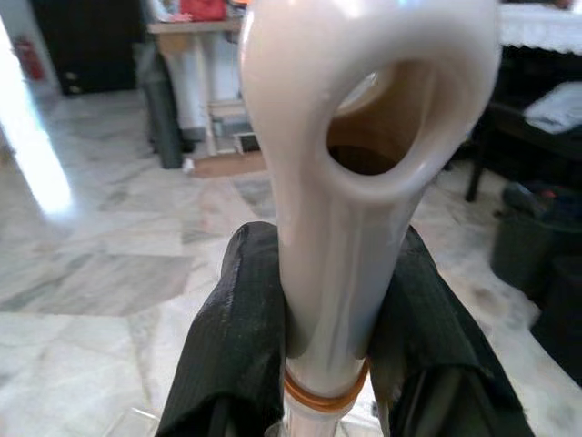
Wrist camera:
The real-world distance between point (294, 381) and point (145, 348) is approximately 107 cm.
The z-distance from the camera to point (95, 412) is 88 cm.
In this photo, of point (376, 352) and point (116, 350), the one closer to the camera is point (376, 352).
The estimated depth of point (145, 348) from the camera is 102 cm.
Measured in 3D, the distance from point (95, 412) to point (116, 350) is 17 cm.
The z-distance from the camera to point (328, 350) is 7 cm.
Point (294, 381) is at a depth of 9 cm.
